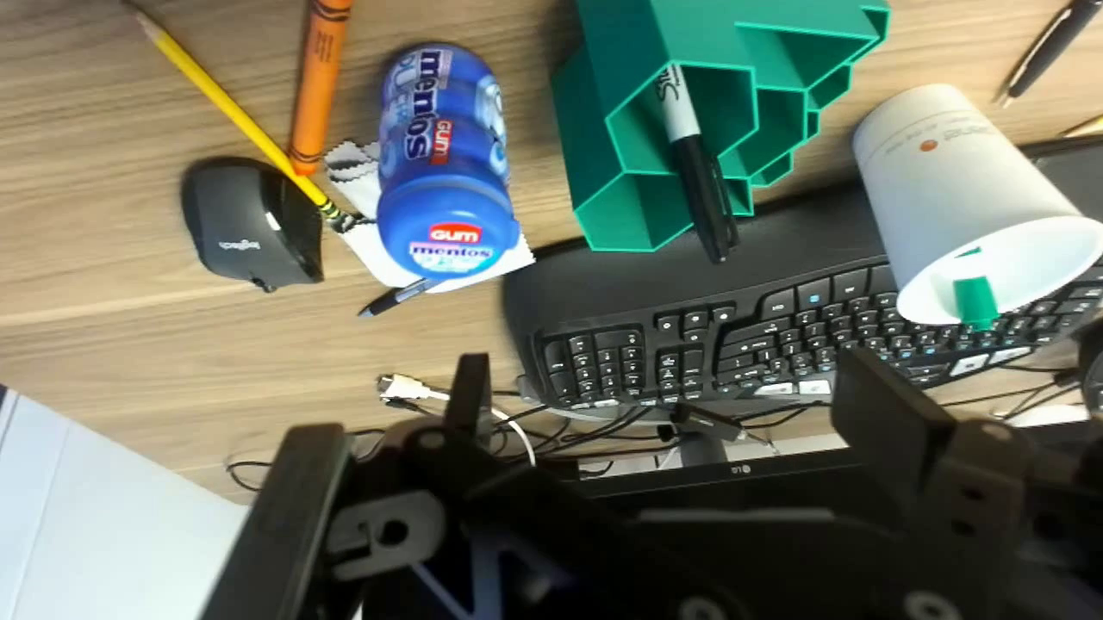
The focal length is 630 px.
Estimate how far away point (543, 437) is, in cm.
71.8
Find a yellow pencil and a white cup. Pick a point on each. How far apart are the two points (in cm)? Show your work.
Yellow pencil: pixel (239, 118), depth ≈ 29.0 cm
White cup: pixel (938, 171), depth ≈ 29.7 cm
Difference across the image ≈ 32.5 cm
Depth difference = 29.7 - 29.0 = 0.7 cm
Straight-line distance = √(difference across the image² + depth difference²) = √(32.5² + 0.7²) = 32.5 cm
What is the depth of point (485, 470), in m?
0.106
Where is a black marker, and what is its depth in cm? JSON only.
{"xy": [705, 186], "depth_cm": 23.1}
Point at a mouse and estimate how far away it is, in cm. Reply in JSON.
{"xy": [250, 226], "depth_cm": 31.9}
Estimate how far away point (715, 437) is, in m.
0.767
